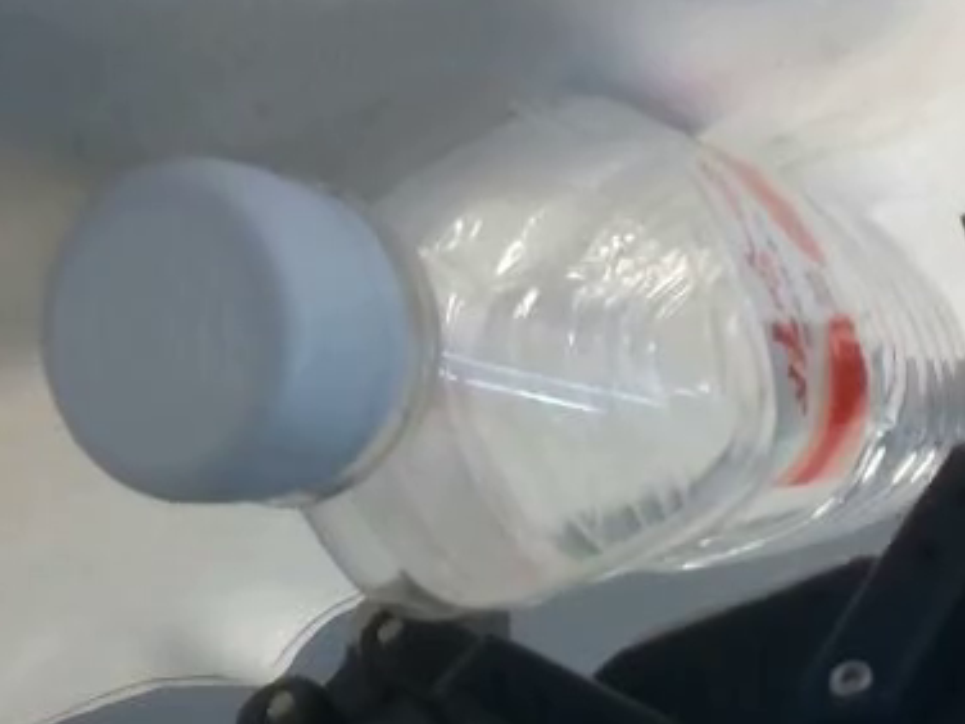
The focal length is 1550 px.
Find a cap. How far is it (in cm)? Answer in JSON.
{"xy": [232, 353], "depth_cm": 14.2}
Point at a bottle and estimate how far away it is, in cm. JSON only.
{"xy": [311, 353], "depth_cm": 14.4}
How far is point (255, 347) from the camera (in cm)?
14.1
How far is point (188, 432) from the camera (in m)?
0.144
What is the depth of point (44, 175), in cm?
17.6
